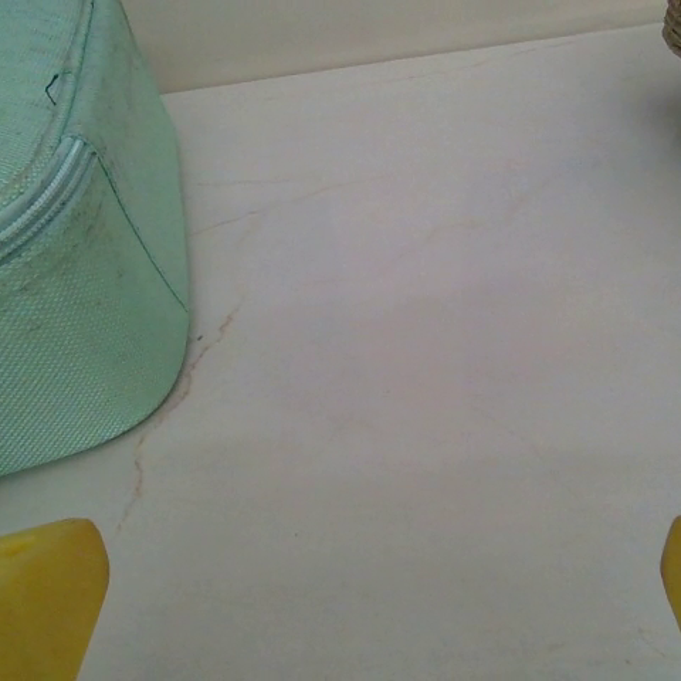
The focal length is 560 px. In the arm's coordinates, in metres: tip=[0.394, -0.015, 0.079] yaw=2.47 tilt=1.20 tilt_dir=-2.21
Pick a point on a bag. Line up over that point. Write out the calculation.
Bag: at (54, 275)
Where the gripper would land: (407, 651)
Gap right in the image: about -0.088 m
Gap up in the image: about 0.078 m
Image right, in the arm's axes = (cos(yaw), sin(yaw)) = (cos(2.47), sin(2.47)) = (-0.783, 0.622)
Image up, in the arm's axes = (-sin(yaw), cos(yaw)) = (-0.622, -0.783)
Move = gap right * image right + gap up * image up = -0.088 * (-0.783, 0.622) + 0.078 * (-0.622, -0.783) = (0.020, -0.116) m
New position = tip + move = (0.394, -0.015) + (0.020, -0.116) = (0.414, -0.131) m
Length of the move = sqrt(0.020^2 + (-0.116)^2) = 0.118 m
Lined up before the move (within 0.02 m)? 0.118 >= 0.02, so no
